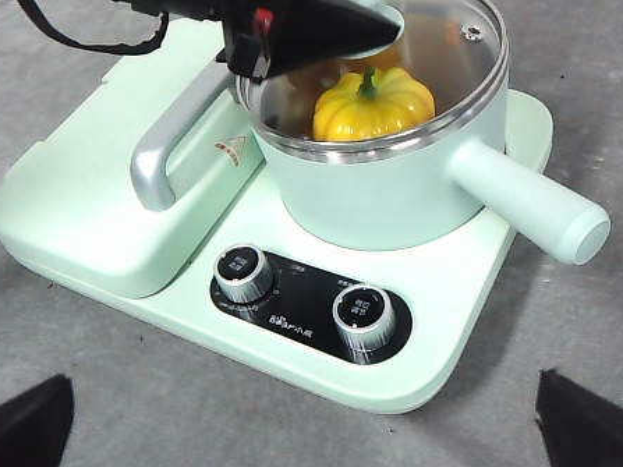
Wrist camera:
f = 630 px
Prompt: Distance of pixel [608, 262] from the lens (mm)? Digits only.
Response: 409

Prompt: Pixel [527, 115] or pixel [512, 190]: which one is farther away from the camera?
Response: pixel [527, 115]

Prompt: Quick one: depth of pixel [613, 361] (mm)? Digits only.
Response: 368

